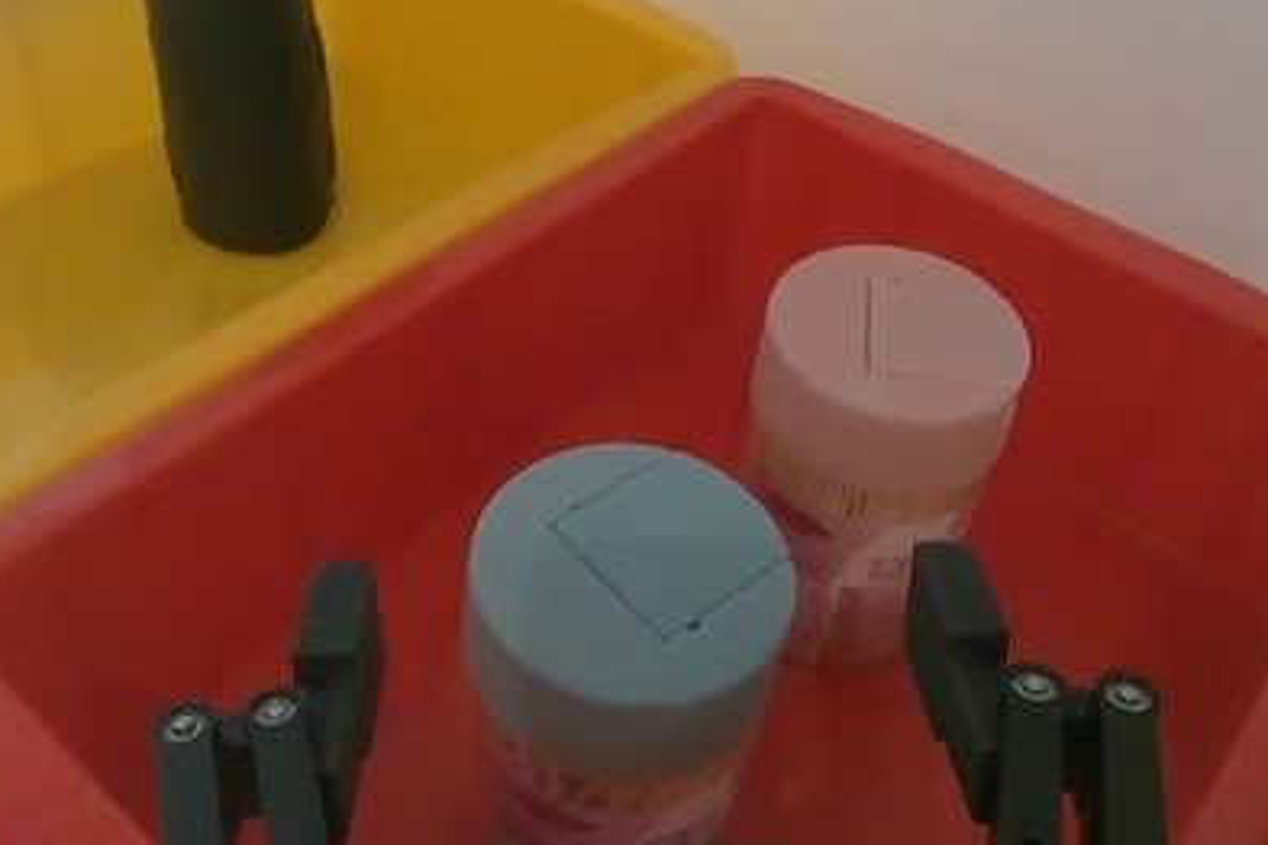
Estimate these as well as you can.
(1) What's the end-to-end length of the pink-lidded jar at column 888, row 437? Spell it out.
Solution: Eight centimetres.
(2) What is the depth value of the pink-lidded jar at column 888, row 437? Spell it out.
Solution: Twenty-two centimetres.
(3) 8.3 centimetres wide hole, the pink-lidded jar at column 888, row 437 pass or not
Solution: Yes.
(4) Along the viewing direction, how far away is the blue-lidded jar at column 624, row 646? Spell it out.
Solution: Eighteen centimetres.
